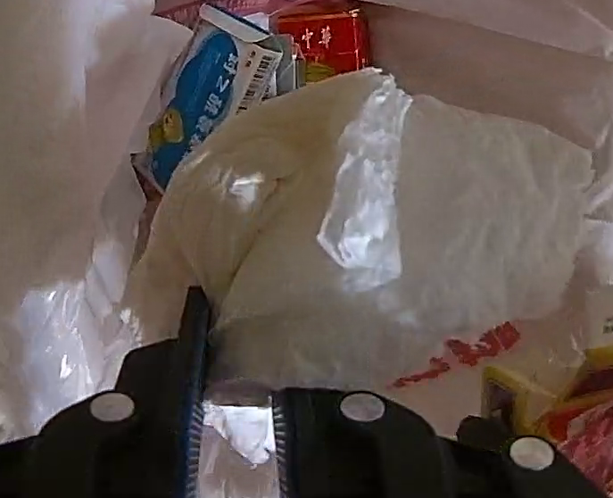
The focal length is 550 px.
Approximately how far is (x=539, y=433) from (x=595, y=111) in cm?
13.4

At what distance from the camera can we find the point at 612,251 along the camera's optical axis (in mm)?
207

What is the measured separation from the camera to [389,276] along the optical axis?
89 mm

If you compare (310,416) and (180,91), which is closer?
(310,416)

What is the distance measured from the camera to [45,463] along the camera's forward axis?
0.066 metres

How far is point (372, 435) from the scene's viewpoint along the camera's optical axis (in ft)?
0.256

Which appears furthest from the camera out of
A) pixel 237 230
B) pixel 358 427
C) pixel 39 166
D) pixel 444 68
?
pixel 444 68

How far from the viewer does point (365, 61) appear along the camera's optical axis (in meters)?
0.317

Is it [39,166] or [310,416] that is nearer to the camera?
[310,416]

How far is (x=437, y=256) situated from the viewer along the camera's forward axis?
0.308 feet

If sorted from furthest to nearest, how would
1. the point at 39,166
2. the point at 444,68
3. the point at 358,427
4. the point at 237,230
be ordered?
1. the point at 444,68
2. the point at 39,166
3. the point at 237,230
4. the point at 358,427

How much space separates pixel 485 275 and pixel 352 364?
0.030 m

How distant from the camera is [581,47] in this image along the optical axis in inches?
7.47

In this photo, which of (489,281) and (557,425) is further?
(557,425)

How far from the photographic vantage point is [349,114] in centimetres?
9.6

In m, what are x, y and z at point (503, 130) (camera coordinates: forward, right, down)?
(0.107, 0.042, -0.023)

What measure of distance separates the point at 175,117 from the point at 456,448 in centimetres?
26.1

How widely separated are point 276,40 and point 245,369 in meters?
0.234

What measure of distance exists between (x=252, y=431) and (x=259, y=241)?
65 mm

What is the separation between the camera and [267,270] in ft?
0.298

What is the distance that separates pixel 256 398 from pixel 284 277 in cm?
2.4

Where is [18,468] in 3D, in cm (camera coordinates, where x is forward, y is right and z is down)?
(7.0, -4.2, 3.5)

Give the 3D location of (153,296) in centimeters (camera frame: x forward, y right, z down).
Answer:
(11.6, -3.3, 1.1)
